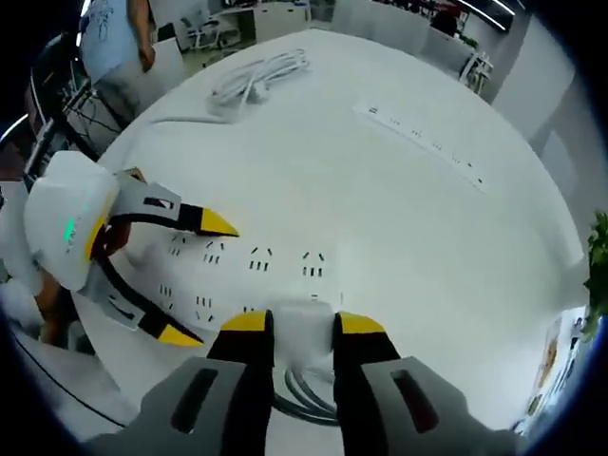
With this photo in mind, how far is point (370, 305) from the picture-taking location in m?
0.180

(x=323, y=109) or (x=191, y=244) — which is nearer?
(x=191, y=244)

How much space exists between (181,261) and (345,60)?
1.886 ft

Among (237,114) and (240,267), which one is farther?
(237,114)

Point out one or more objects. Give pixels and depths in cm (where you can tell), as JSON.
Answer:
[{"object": "power strip", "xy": [256, 261]}, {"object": "grey cable", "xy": [304, 394]}, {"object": "charger", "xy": [306, 313], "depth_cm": 9.7}, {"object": "long thin strip", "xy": [427, 142], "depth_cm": 26.8}, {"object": "person", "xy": [114, 38]}, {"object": "coiled white cable", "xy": [256, 76]}]

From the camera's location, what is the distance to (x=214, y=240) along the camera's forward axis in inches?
7.17

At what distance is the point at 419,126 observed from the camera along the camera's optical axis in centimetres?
28.3

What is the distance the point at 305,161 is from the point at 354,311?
181 millimetres

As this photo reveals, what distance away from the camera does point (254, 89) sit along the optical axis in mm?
277

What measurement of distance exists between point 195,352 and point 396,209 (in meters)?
0.277

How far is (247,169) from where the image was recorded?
237 millimetres

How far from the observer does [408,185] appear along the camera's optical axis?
23.3 centimetres

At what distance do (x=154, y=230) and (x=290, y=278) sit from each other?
0.186 meters

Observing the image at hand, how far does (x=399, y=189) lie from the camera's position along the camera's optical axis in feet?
0.755

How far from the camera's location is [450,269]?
0.192 m

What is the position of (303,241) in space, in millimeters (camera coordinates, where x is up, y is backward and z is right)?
(-14, -203, 0)

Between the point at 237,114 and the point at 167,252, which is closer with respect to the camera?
the point at 167,252

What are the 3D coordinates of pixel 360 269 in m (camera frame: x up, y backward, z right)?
(-0.042, -0.193, 0.057)
